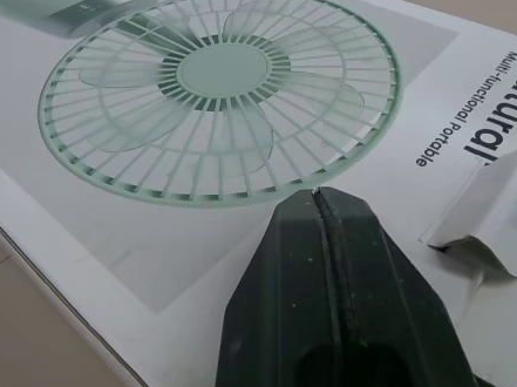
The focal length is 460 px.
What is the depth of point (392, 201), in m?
0.115
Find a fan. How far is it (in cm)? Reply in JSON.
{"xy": [242, 96], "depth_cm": 14.5}
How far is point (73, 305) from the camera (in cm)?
9.8
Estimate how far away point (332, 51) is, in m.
0.159
